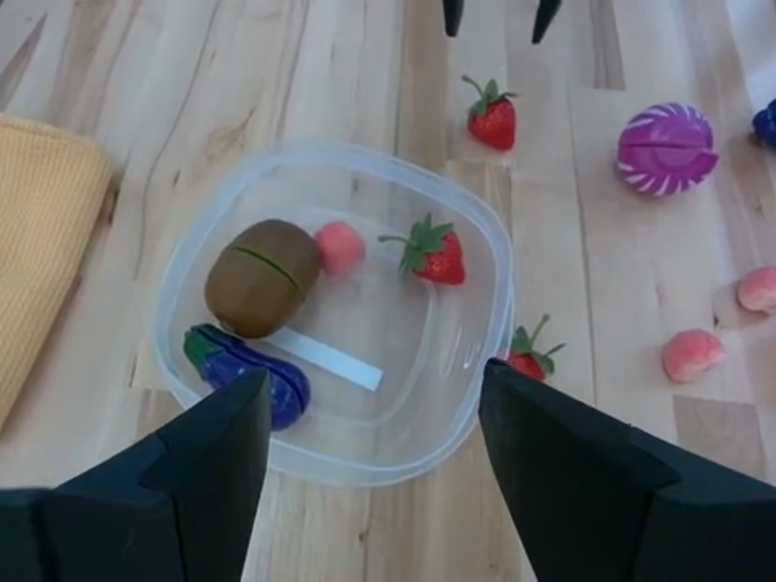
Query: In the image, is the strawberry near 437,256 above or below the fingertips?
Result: Above
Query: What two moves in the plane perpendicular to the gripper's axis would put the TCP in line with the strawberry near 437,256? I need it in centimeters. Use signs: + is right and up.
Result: (5.2, -2.2)
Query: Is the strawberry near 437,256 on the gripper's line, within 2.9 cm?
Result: No
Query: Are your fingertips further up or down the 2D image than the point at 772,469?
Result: Up
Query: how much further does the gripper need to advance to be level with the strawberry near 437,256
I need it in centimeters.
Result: 18.3
